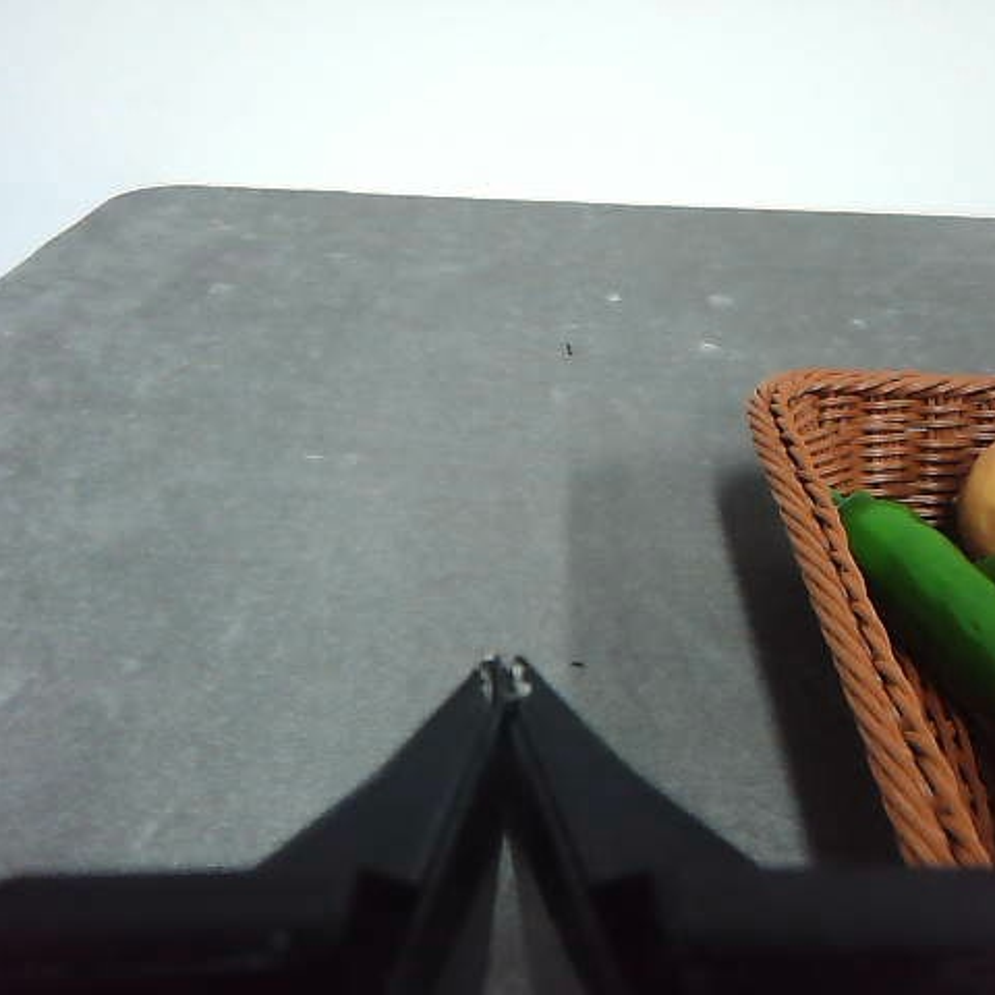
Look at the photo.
left/right shift for the green pepper: Right 132 millimeters.
the wicker basket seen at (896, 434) offset from fingertips along pointing direction: 221 millimeters.
lateral gap from the jaws to the wicker basket: Right 145 millimeters.
the green pepper ahead of fingertips along the gripper's axis: 114 millimeters.
